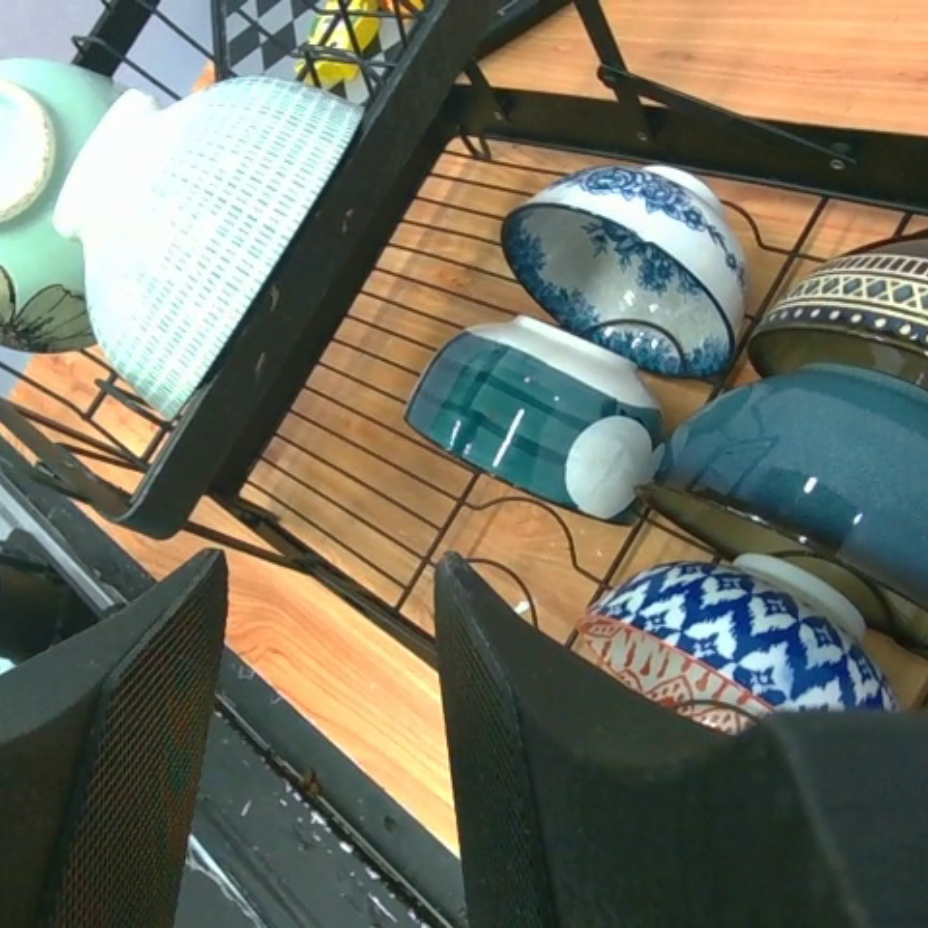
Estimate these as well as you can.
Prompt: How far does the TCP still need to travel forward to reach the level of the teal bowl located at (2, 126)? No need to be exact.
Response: 19 cm.

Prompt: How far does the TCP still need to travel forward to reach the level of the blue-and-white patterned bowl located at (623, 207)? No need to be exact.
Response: 21 cm.

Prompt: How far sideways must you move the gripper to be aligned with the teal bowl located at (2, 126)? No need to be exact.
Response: 12 cm left.

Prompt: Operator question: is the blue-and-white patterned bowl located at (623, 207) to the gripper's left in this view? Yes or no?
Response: No.

